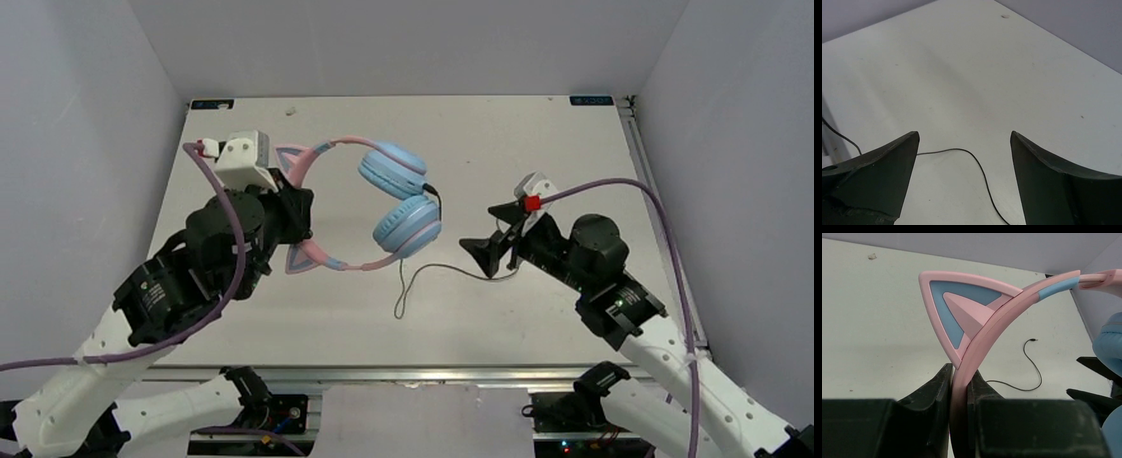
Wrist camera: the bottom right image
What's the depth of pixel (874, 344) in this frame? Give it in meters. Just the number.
0.495
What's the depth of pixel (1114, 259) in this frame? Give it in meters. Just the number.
0.765
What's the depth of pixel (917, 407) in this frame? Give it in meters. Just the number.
0.066
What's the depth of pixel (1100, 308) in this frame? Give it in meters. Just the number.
0.807
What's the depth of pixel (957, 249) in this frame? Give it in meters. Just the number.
0.687
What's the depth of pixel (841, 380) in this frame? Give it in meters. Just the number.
0.435
